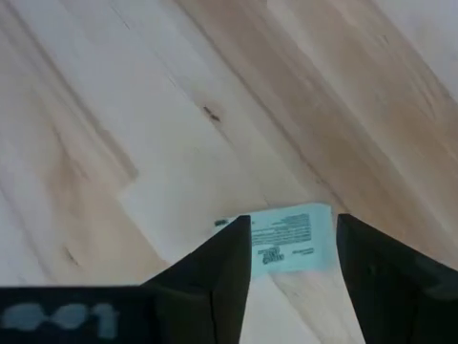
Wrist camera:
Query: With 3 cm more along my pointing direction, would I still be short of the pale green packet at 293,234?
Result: Yes
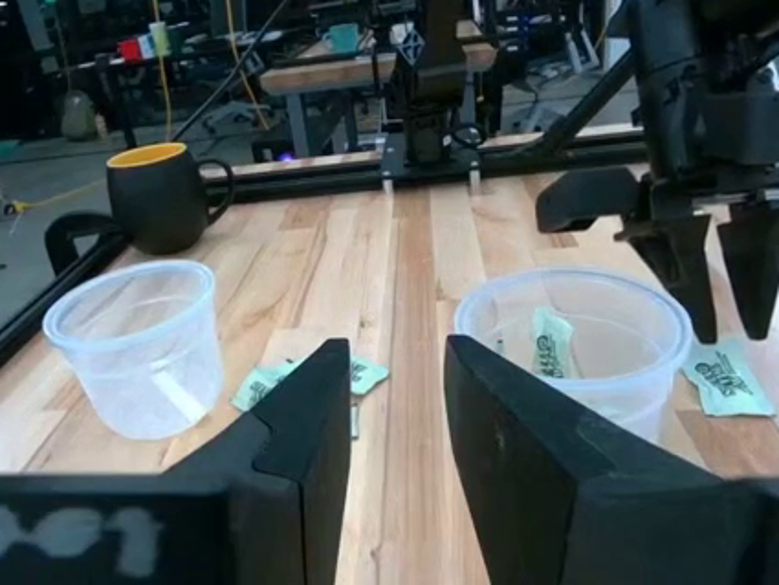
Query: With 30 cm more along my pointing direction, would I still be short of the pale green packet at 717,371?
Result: No
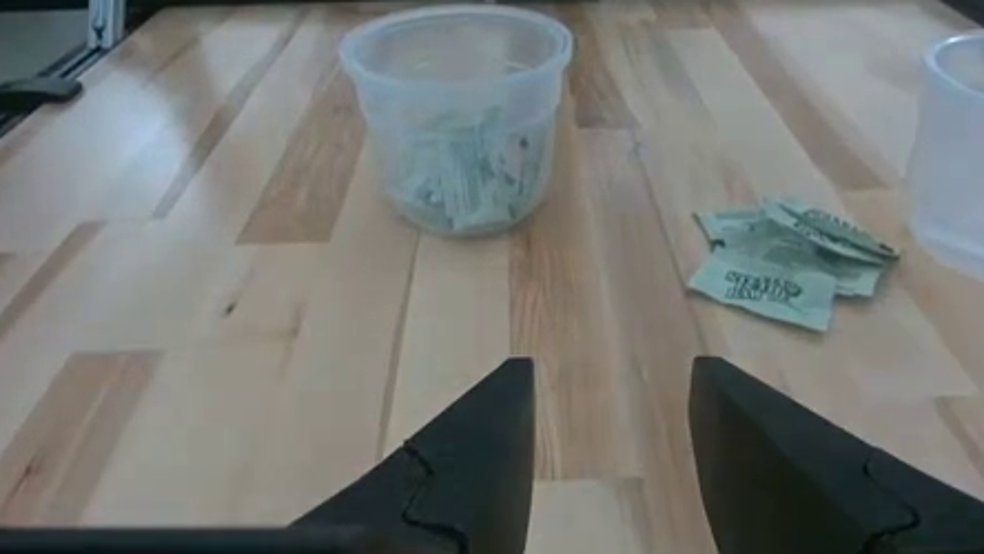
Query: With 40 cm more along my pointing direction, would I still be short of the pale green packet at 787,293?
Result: No
